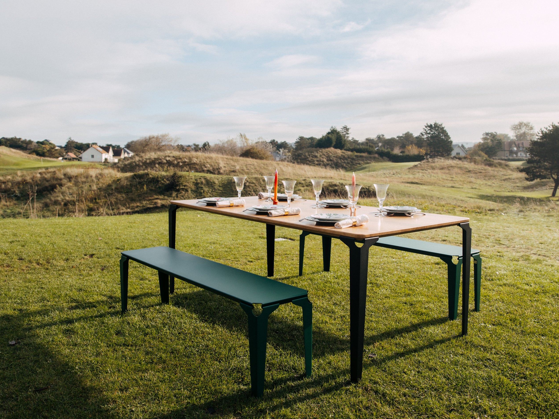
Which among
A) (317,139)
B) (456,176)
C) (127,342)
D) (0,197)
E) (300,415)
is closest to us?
(300,415)

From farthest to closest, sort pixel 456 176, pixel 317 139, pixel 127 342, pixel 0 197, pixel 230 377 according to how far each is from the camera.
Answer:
pixel 317 139
pixel 456 176
pixel 0 197
pixel 127 342
pixel 230 377

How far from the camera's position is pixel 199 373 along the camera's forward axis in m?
2.68

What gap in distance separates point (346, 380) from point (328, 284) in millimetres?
1995

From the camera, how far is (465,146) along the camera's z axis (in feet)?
248

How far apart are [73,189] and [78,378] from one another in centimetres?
1533

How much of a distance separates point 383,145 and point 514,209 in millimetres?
57957

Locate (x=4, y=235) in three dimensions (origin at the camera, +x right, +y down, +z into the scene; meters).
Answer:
(-4.97, 0.46, 6.89)

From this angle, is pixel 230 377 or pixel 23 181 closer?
pixel 230 377

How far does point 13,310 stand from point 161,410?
98.5 inches

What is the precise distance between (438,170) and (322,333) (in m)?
34.4

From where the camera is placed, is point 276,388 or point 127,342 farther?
point 127,342

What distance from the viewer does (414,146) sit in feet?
194

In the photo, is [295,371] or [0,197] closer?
[295,371]

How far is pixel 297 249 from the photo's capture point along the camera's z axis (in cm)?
657

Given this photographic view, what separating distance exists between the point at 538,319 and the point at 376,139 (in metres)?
72.4

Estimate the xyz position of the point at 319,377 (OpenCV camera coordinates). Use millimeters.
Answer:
(276, 1168, 2639)

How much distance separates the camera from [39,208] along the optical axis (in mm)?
14217

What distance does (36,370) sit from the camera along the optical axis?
2.73 m

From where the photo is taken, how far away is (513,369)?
270cm

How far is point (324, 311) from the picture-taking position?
379 centimetres

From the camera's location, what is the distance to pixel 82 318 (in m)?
3.61

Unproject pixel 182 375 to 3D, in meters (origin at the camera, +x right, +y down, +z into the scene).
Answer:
(-0.68, 1.16, 2.67)
